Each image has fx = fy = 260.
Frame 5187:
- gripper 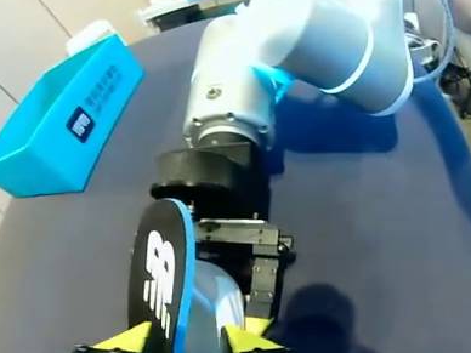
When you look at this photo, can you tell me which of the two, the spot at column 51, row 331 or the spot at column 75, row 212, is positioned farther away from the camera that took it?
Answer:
spot at column 75, row 212
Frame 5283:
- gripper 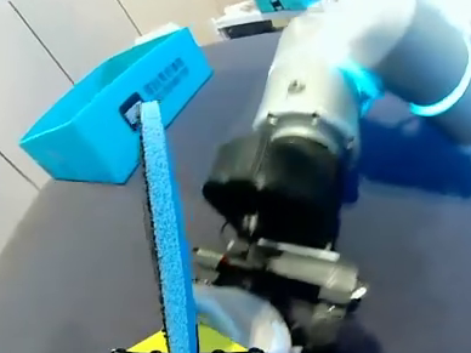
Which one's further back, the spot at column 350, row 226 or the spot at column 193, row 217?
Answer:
spot at column 193, row 217
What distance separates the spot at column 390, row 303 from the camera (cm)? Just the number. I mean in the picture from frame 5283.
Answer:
17.0
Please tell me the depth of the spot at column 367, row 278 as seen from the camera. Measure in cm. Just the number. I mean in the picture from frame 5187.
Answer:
22.1
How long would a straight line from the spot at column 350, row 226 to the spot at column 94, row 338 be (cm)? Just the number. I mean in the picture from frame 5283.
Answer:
30.2
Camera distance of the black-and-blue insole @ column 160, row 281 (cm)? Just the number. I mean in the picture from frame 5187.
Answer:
11.6
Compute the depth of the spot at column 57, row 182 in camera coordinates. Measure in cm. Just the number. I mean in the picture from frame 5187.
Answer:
38.1
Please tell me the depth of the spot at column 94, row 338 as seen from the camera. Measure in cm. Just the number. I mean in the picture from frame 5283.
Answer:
21.2
